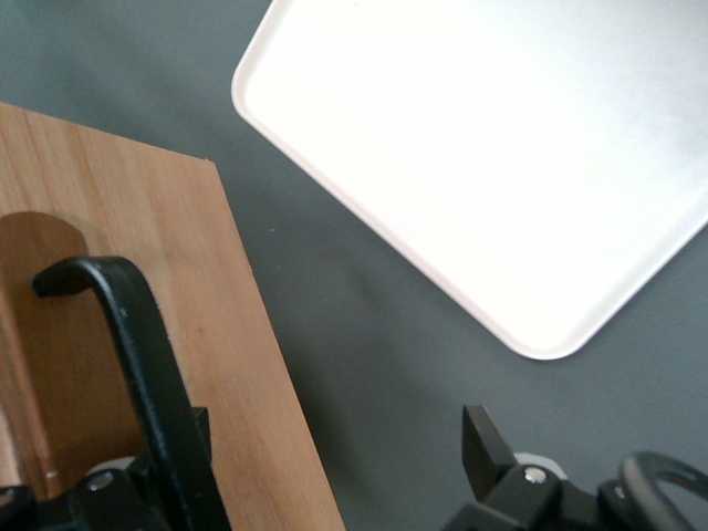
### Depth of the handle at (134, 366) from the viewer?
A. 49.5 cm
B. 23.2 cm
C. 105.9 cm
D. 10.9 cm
D. 10.9 cm

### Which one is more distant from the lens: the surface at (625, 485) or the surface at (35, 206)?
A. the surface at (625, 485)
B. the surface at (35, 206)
B. the surface at (35, 206)

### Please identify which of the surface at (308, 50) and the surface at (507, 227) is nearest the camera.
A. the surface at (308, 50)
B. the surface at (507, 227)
B. the surface at (507, 227)

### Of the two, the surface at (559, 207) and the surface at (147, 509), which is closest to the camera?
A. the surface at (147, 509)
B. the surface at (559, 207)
A. the surface at (147, 509)

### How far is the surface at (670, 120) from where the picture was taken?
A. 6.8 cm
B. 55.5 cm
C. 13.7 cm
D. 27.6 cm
D. 27.6 cm

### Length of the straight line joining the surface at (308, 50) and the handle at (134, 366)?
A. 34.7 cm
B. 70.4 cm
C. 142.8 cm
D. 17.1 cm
A. 34.7 cm

